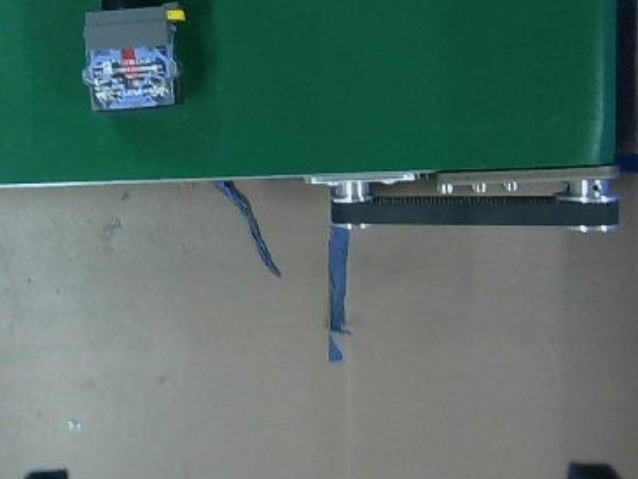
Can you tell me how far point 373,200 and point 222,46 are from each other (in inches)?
3.95

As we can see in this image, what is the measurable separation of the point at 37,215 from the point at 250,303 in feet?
0.394

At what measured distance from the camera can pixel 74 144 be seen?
1.111 feet

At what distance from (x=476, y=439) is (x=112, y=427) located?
0.637ft

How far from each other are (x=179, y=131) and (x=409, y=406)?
0.200 m

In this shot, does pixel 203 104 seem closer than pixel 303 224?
Yes

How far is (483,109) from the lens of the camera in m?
0.351

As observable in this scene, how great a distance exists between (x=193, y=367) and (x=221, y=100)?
158 mm

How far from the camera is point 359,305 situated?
0.433 meters

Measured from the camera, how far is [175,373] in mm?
431

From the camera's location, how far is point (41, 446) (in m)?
0.431

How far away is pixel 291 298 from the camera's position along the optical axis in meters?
0.430

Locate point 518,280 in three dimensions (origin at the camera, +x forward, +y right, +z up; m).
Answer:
(0.438, 0.104, -0.021)

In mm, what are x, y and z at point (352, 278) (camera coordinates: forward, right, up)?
(431, 17, -20)

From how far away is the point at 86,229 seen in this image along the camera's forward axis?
0.415 metres

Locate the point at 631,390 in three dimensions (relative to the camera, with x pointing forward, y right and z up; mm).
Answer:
(452, 166, -80)

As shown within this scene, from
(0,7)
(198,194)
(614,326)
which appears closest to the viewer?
(0,7)

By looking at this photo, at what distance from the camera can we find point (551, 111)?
354 millimetres

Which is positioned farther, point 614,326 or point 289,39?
point 614,326

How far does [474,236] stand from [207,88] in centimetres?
17.0

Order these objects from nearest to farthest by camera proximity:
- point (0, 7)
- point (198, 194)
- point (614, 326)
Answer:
point (0, 7) → point (198, 194) → point (614, 326)

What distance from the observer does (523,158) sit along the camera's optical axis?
1.162 ft

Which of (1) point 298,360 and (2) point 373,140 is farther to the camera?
(1) point 298,360
